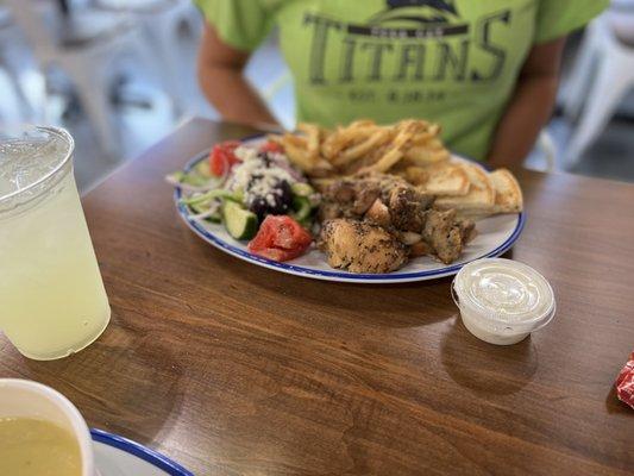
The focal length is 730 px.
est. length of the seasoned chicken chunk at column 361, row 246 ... 7 centimeters
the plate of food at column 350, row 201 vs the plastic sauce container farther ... the plate of food
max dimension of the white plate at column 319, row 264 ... 26 centimeters
